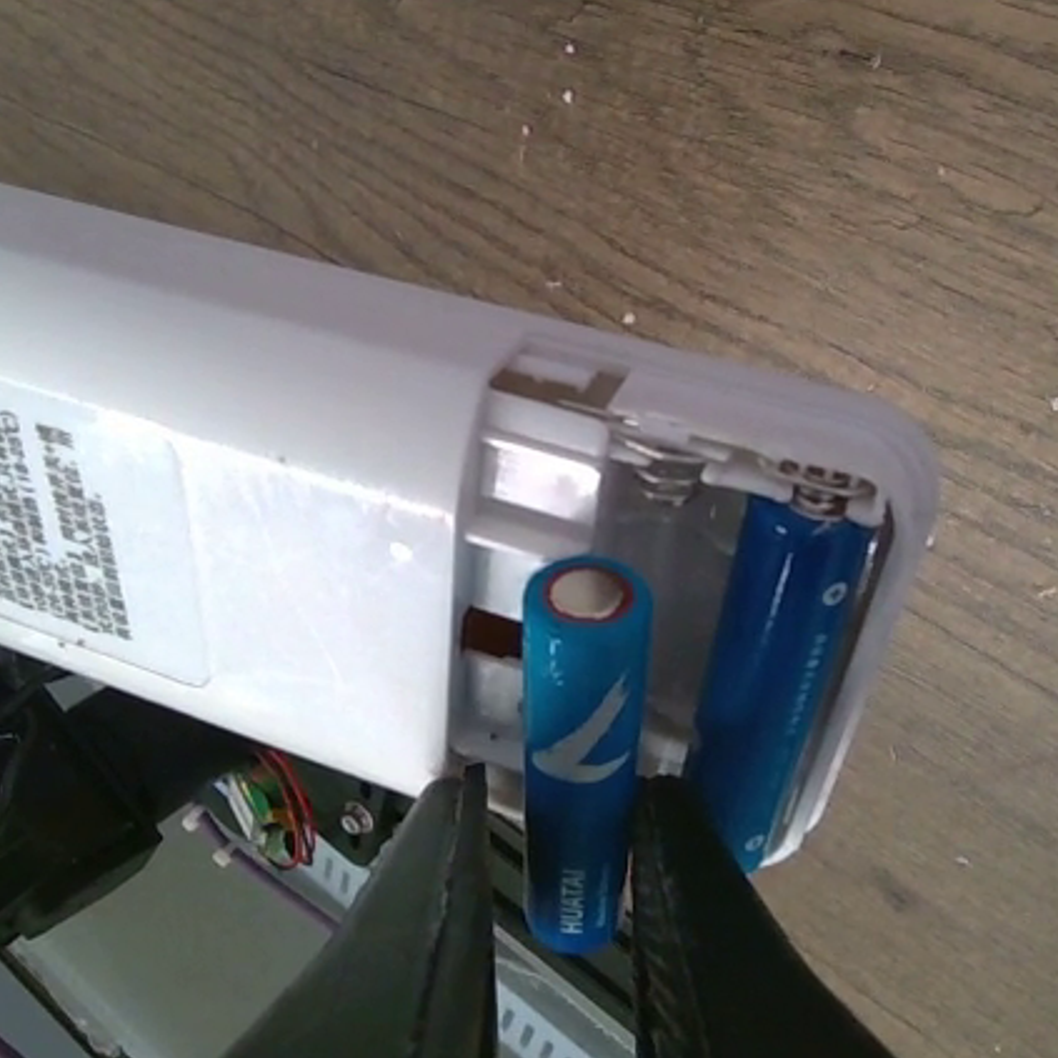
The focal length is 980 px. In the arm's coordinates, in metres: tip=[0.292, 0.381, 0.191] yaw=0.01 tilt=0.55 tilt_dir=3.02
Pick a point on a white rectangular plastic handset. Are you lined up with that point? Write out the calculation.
White rectangular plastic handset: at (246, 483)
Spot straight below the gripper: (604, 835)
Gap right in the image ≈ -0.027 m
Gap up in the image ≈ 0.037 m
Image right, in the arm's axes = (cos(yaw), sin(yaw)) = (cos(0.01), sin(0.01)) = (1.000, 0.010)
Image up, in the arm's axes = (-sin(yaw), cos(yaw)) = (-0.010, 1.000)
Move = gap right · image right + gap up · image up = -0.027 · (1.000, 0.010) + 0.037 · (-0.010, 1.000) = (-0.027, 0.037) m
Goal = tip + move = (0.292, 0.381) + (-0.027, 0.037) = (0.265, 0.418) m
Length of the move = √((-0.027)² + 0.037²) = 0.046 m
Lined up (within 0.02 m)? 0.046 ≥ 0.02, so no
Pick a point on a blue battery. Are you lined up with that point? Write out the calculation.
Blue battery: at (589, 609)
Spot straight below the gripper: (604, 835)
Gap right in the image ≈ 0.003 m
Gap up in the image ≈ 0.030 m
Image right, in the arm's axes = (cos(yaw), sin(yaw)) = (cos(0.01), sin(0.01)) = (1.000, 0.010)
Image up, in the arm's axes = (-sin(yaw), cos(yaw)) = (-0.010, 1.000)
Move = gap right · image right + gap up · image up = 0.003 · (1.000, 0.010) + 0.030 · (-0.010, 1.000) = (0.003, 0.030) m
Goal = tip + move = (0.292, 0.381) + (0.003, 0.030) = (0.295, 0.411) m
Length of the move = √(0.003² + 0.030²) = 0.030 m
Lined up (within 0.02 m)? 0.030 ≥ 0.02, so no
